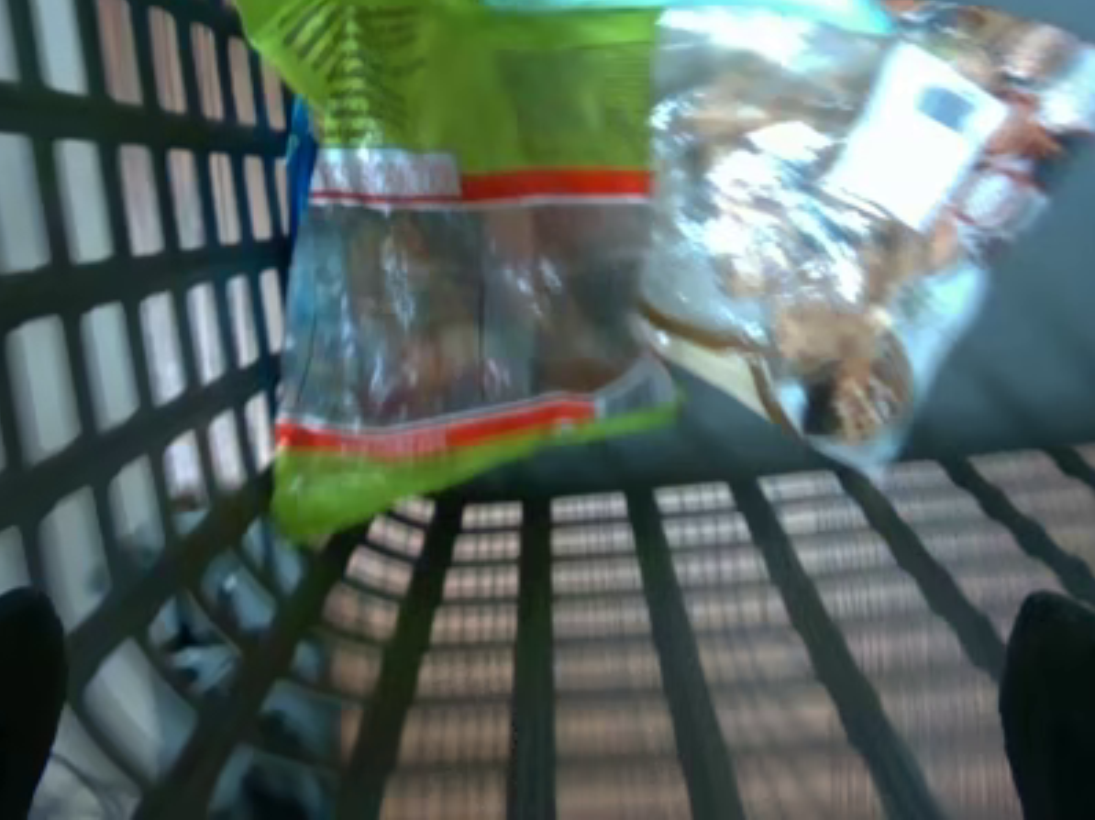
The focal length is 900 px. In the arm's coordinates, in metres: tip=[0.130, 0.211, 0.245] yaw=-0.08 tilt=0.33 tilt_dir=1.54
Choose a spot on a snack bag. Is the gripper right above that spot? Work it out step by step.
Snack bag: pixel (471, 361)
Going straight down, the gripper lands at: (527, 367)
Gap right in the image ≈ -0.016 m
Gap up in the image ≈ 0.003 m
Image right, in the arm's axes = (cos(yaw), sin(yaw)) = (cos(-0.08), sin(-0.08)) = (0.997, -0.080)
Image up, in the arm's axes = (-sin(yaw), cos(yaw)) = (0.080, 0.997)
Move = gap right × image right + gap up × image up = -0.016 × (0.997, -0.080) + 0.003 × (0.080, 0.997) = (-0.016, 0.004) m
Goal = tip + move = (0.130, 0.211) + (-0.016, 0.004) = (0.114, 0.215) m
Length of the move = √((-0.016)² + 0.004²) = 0.016 m
Lined up (within 0.02 m)? 0.016 < 0.02, so yes
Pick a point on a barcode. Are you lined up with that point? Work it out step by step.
Barcode: pixel (942, 105)
Going straight down, the gripper lands at: (527, 367)
Gap right in the image ≈ 0.134 m
Gap up in the image ≈ 0.081 m
Image right, in the arm's axes = (cos(yaw), sin(yaw)) = (cos(-0.08), sin(-0.08)) = (0.997, -0.080)
Image up, in the arm's axes = (-sin(yaw), cos(yaw)) = (0.080, 0.997)
Move = gap right × image right + gap up × image up = 0.134 × (0.997, -0.080) + 0.081 × (0.080, 0.997) = (0.140, 0.070) m
Goal = tip + move = (0.130, 0.211) + (0.140, 0.070) = (0.270, 0.281) m
Length of the move = √(0.140² + 0.070²) = 0.157 m
Lined up (within 0.02 m)? 0.157 ≥ 0.02, so no
